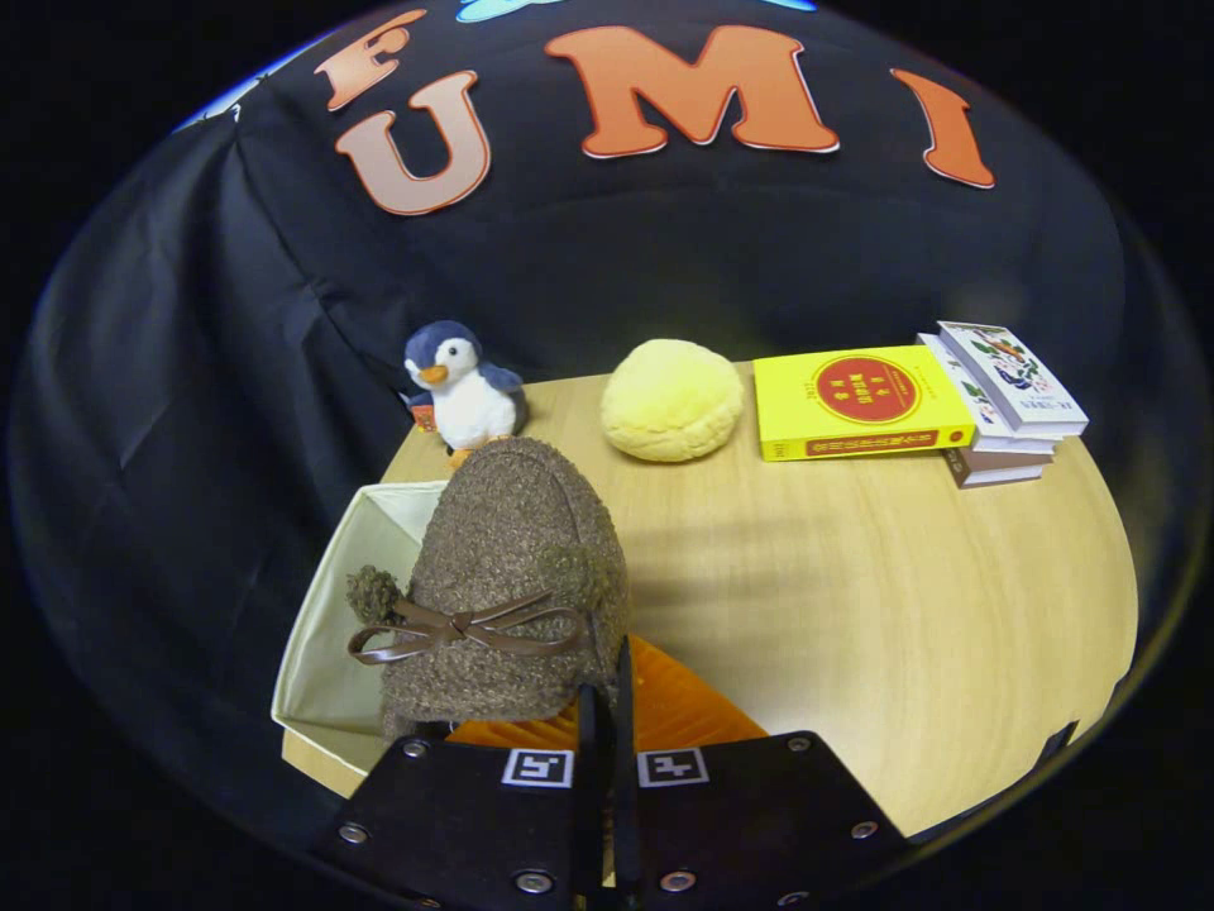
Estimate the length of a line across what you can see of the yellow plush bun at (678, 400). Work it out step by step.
Real size ≈ 16.2 cm
Opposite edges: (601, 400), (742, 400)
Size in the image = 742 − 601 = 141 px
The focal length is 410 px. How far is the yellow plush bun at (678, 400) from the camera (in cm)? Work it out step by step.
Depth = focal length × real size ÷ size in the image = 410 × 16.2 ÷ 141 = 47.1 cm
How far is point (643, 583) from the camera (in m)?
0.410
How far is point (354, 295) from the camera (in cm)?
69.9
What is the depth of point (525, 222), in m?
0.533
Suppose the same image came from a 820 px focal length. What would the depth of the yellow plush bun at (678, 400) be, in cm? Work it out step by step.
Depth = focal length × real size ÷ size in the image = 820 × 16.2 ÷ 141 = 94.2 cm
